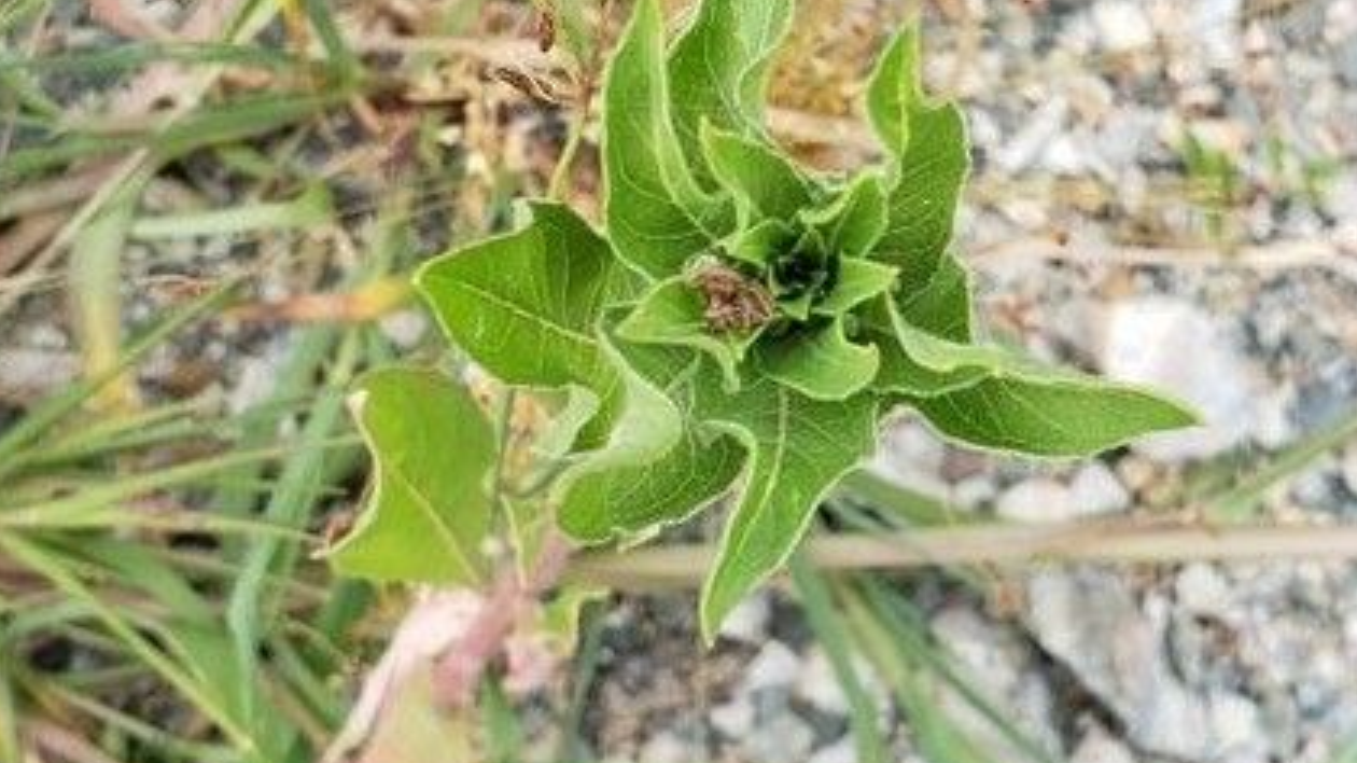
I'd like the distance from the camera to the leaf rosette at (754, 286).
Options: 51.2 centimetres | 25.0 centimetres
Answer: 51.2 centimetres
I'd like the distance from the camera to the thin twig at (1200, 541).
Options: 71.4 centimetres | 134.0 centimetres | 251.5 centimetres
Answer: 71.4 centimetres
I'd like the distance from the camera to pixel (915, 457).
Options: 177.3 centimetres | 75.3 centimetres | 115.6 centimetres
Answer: 75.3 centimetres
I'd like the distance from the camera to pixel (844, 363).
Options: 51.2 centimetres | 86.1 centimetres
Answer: 51.2 centimetres
